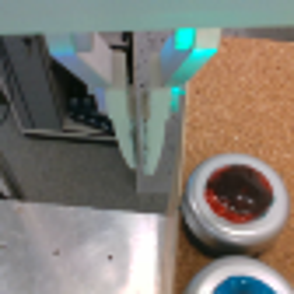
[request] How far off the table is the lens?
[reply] about 10 inches
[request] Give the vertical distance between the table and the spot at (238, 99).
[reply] about 0 inches
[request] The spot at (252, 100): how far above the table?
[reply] about 0 inches
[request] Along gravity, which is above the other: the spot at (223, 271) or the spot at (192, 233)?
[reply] the spot at (223, 271)
